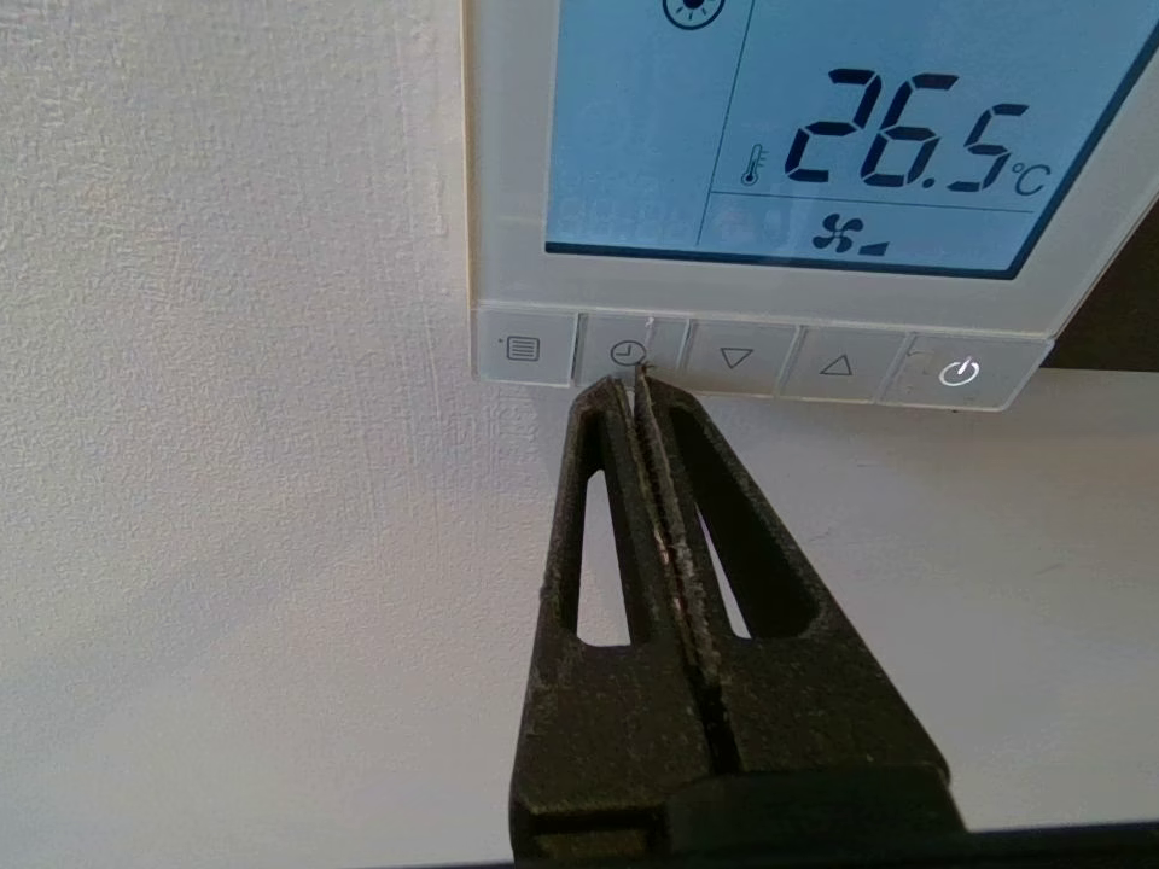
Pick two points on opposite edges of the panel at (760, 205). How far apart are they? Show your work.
Physical size ~ 8.7 cm
Opposite edges: (470, 205), (1153, 205)
Size in the image = 1153 - 470 = 683 px
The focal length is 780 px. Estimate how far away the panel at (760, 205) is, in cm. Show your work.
Depth = focal length * physical size / size in the image = 780 * 8.7 / 683 = 9.9 cm
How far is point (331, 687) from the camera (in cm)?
23.3
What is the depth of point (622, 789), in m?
0.07
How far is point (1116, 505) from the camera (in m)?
0.17
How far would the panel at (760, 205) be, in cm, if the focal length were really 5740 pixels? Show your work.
Depth = focal length * physical size / size in the image = 5740 * 8.7 / 683 = 73.1 cm
